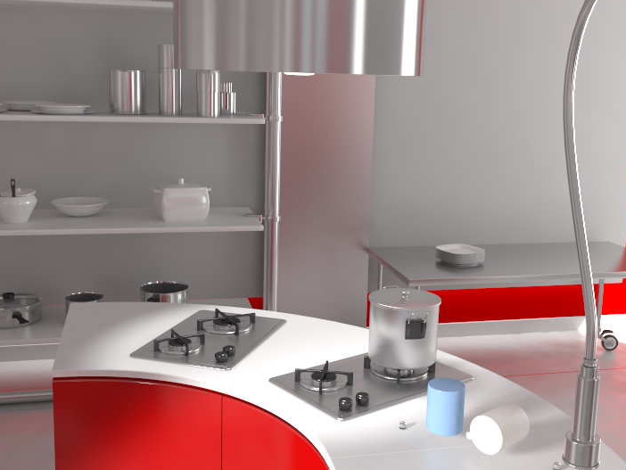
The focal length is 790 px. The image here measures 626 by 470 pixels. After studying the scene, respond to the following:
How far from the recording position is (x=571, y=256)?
439 cm

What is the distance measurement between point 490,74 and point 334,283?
149 cm

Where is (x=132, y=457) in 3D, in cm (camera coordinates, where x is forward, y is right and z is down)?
(212, -48, 59)

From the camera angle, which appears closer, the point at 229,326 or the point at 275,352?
the point at 275,352

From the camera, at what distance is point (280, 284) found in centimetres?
441

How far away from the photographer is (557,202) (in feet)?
15.6

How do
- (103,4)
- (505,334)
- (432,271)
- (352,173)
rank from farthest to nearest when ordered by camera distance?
(505,334) > (352,173) > (432,271) > (103,4)

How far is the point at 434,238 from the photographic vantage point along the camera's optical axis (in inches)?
182

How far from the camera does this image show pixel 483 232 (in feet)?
15.4

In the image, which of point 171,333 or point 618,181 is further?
point 618,181

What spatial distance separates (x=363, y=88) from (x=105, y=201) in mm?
1484

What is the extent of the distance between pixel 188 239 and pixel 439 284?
4.55 ft

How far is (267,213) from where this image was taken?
14.1 feet

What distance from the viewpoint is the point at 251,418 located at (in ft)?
6.36

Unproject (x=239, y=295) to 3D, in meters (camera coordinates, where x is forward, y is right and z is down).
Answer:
(4.44, -0.41, 0.34)

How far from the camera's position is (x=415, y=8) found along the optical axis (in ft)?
6.12

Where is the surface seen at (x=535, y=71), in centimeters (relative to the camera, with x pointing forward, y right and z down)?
(455, 130, -95)

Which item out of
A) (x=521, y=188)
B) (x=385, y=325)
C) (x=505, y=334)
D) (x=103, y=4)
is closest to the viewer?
(x=385, y=325)

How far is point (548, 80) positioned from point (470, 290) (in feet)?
4.61

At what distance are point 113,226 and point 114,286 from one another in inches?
26.8

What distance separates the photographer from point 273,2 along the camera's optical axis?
1717 mm

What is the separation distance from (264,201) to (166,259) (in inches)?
24.3

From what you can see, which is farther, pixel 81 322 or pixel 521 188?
pixel 521 188
